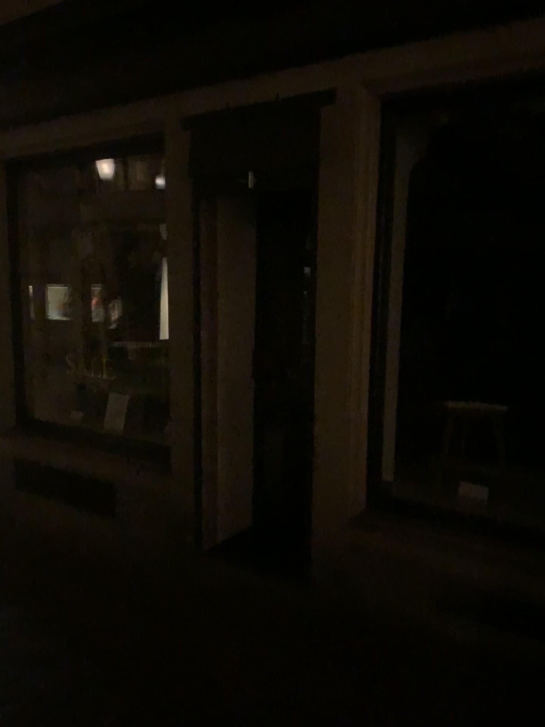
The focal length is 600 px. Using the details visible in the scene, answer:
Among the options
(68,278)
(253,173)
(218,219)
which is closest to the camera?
(253,173)

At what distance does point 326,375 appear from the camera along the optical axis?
302 cm

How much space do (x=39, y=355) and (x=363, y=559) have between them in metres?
3.09

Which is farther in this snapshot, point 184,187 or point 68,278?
point 68,278

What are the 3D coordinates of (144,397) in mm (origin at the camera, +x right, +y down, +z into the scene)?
(-968, 322, 4621)

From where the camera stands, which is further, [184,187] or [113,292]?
[113,292]

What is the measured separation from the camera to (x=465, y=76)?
8.20ft

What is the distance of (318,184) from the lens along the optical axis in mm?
2924

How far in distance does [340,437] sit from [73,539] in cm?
207

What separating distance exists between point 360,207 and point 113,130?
67.1 inches

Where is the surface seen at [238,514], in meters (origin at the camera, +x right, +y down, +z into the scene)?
(-0.22, 1.04, 3.98)

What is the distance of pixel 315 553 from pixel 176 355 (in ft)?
4.34

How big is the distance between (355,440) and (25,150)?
3.01m

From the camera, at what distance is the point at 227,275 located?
12.1 ft

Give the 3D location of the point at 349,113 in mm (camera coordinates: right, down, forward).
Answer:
(358, -1113, 2781)

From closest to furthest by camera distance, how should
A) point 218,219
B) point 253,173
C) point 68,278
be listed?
point 253,173, point 218,219, point 68,278

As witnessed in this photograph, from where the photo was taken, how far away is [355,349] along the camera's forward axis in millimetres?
2934

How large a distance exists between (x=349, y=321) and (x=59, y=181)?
2674 millimetres

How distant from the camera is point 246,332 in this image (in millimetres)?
3832

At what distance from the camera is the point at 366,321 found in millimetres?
2934

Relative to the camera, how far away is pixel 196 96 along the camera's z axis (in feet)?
10.6

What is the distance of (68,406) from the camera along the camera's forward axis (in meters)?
4.76

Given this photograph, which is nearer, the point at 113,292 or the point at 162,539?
the point at 162,539
